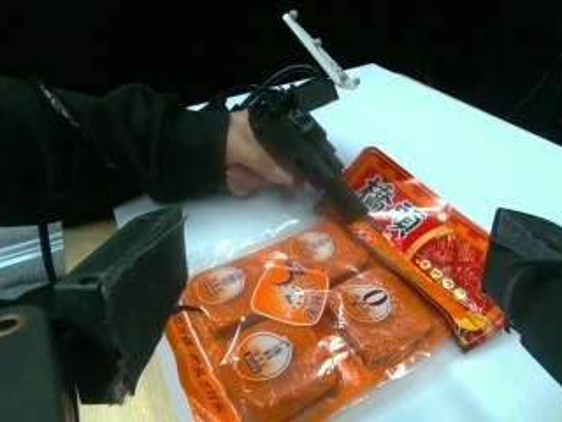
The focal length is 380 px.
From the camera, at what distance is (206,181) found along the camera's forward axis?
0.387 meters

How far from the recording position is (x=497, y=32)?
4.258ft

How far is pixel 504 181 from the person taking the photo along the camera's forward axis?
402 millimetres

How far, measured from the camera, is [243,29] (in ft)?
3.925

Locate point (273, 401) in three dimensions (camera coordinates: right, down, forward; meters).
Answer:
(-0.005, 0.114, 0.229)

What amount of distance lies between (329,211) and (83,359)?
0.299 m

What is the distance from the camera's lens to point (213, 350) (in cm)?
25.6

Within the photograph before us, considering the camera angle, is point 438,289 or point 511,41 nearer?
point 438,289

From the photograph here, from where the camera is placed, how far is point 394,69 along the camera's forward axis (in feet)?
5.235

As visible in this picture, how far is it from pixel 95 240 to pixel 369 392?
287 mm

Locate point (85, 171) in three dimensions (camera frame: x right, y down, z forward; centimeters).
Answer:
(-18.3, -3.7, 36.3)

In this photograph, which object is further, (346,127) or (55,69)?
(55,69)

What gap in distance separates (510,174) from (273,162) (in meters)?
0.270

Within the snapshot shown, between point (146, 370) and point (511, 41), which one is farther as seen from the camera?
point (511, 41)

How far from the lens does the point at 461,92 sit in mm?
1512

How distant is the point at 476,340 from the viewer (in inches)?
9.95

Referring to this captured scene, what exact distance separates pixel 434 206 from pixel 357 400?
7.04 inches

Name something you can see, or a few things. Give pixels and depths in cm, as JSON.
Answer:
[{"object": "orange pack", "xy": [294, 324], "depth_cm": 26.4}]
